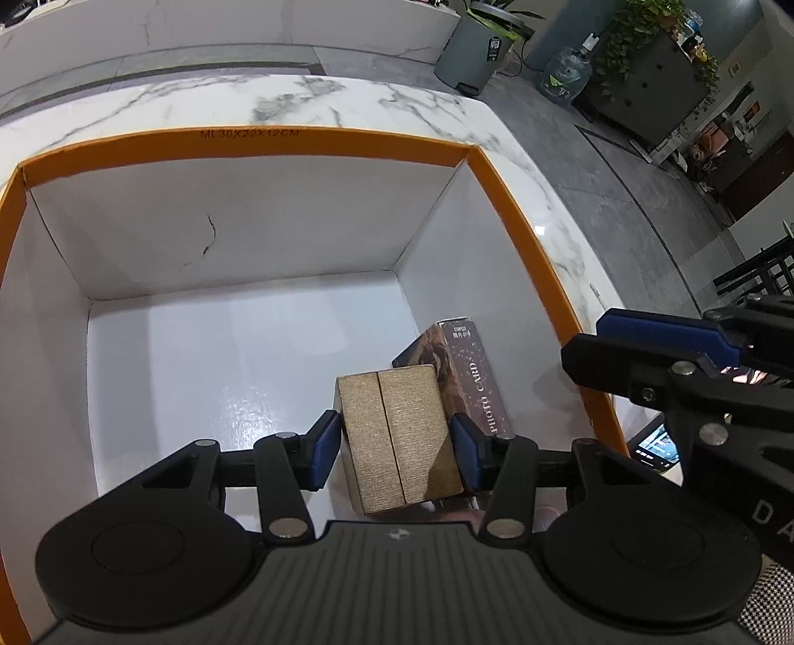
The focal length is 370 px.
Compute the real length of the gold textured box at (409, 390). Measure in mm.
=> approx. 53 millimetres
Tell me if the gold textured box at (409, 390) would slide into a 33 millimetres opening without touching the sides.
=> yes
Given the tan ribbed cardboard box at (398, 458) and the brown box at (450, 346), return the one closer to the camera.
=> the tan ribbed cardboard box
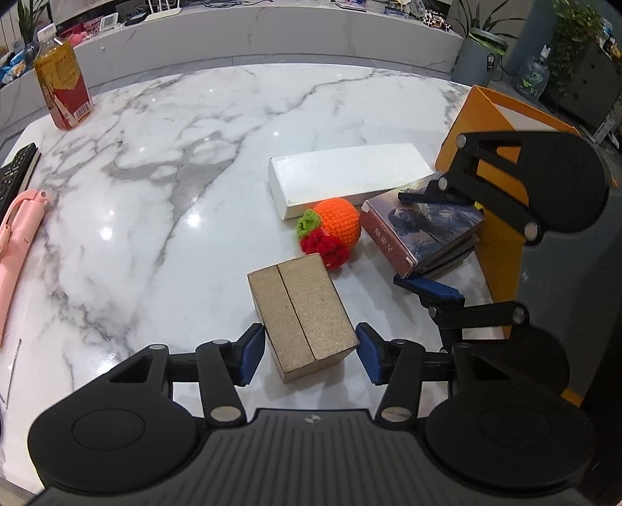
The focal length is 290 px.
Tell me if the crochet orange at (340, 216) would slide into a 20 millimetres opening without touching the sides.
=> no
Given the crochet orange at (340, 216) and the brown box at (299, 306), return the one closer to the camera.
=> the brown box
